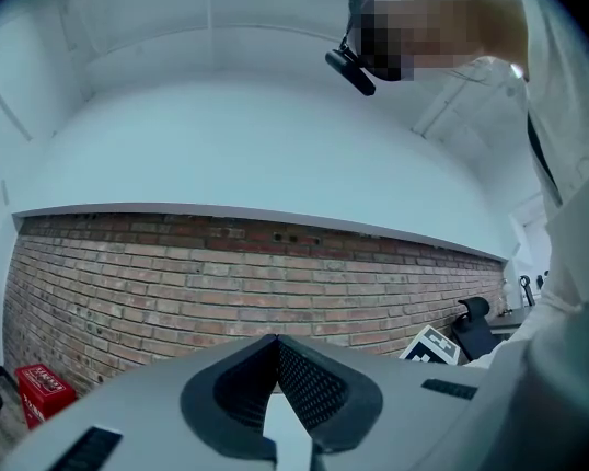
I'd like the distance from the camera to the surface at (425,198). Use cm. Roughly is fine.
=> Estimated at 107 centimeters.
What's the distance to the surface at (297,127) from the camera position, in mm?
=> 1002 millimeters.
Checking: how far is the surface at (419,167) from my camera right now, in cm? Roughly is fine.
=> Roughly 126 centimeters.
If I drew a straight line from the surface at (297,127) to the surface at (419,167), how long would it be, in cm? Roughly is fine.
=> Estimated: 113 centimeters.
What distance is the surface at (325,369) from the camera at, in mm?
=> I'd estimate 60 millimeters.
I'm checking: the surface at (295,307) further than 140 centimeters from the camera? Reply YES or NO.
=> NO
